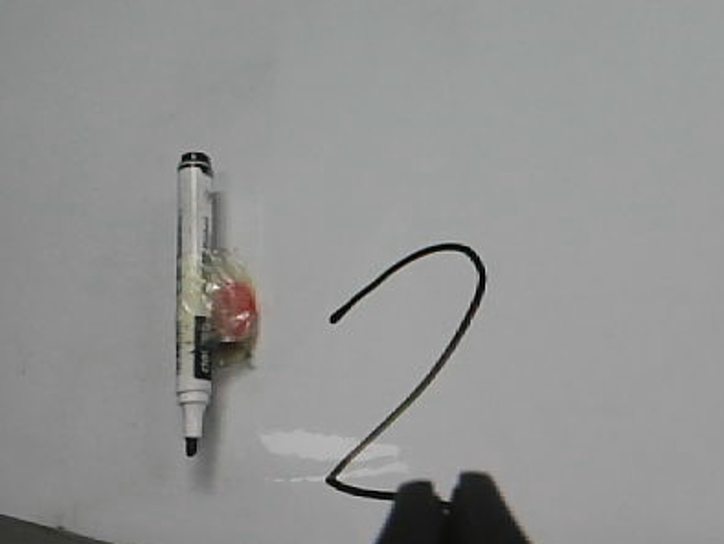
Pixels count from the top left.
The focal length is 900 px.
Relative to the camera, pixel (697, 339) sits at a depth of 12in.
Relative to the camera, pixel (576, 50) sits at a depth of 14in.
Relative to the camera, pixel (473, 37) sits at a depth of 16in.
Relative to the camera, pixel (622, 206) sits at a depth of 13in.
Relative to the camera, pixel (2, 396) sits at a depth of 19in.
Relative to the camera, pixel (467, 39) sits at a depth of 16in.
